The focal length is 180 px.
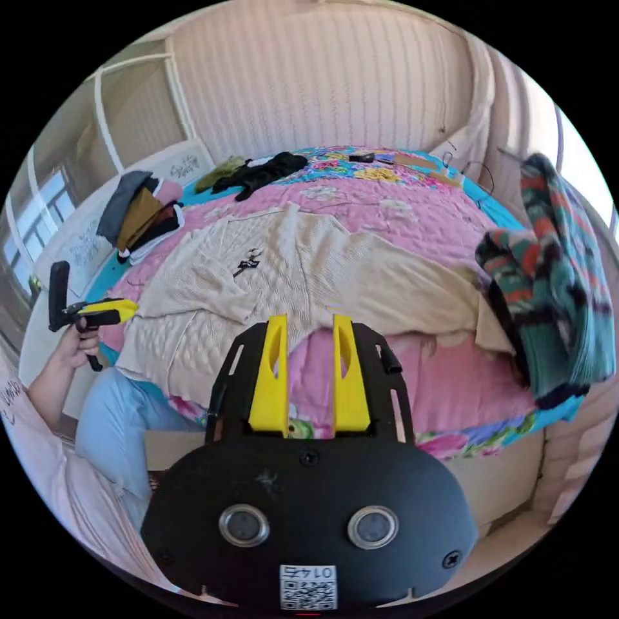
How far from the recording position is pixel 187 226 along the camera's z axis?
58.9 centimetres

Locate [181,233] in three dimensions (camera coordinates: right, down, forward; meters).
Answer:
(-0.507, -0.324, 0.565)

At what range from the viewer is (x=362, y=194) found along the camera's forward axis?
48.1 centimetres

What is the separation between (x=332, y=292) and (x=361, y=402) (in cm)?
23.2

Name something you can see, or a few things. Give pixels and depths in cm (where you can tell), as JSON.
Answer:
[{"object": "black garment", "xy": [261, 173], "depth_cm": 72.4}, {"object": "sweater", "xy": [310, 264], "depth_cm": 32.3}, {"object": "striped multicoloured knit", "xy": [555, 284]}]

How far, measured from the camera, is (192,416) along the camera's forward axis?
0.25 m

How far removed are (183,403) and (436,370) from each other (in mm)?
414

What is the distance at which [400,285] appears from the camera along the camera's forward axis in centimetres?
27.4

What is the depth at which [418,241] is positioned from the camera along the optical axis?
336 mm

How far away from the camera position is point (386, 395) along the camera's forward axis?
66 mm

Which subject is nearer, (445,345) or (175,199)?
(445,345)

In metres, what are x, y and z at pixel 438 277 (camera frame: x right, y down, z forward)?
(0.228, -0.066, 0.265)

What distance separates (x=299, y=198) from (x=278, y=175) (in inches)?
15.52

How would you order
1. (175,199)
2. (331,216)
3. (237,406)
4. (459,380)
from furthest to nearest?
1. (175,199)
2. (331,216)
3. (459,380)
4. (237,406)

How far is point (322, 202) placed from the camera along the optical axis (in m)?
0.48

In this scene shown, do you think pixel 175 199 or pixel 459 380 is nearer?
pixel 459 380

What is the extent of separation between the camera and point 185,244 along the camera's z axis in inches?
17.95

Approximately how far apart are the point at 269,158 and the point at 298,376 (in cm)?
144.0
